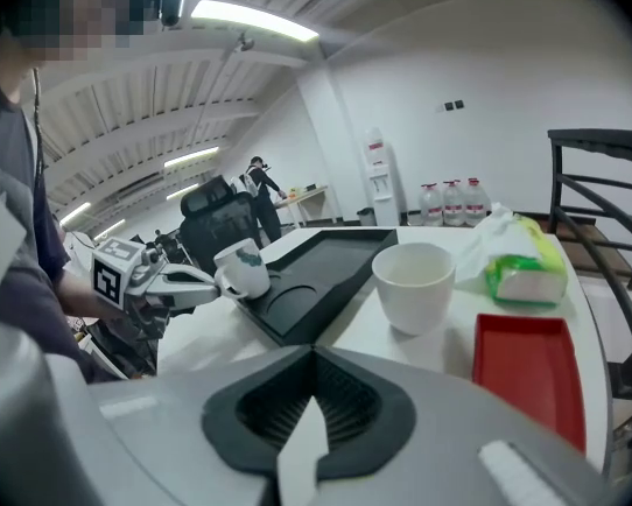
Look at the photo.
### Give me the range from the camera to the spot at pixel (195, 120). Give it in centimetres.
229 cm.

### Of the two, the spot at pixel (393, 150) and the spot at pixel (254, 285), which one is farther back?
The spot at pixel (393, 150).

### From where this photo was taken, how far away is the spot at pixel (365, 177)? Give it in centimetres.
250 cm.

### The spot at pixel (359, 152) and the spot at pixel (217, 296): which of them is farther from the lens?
The spot at pixel (359, 152).

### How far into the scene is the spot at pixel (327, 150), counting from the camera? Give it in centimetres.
259 cm.

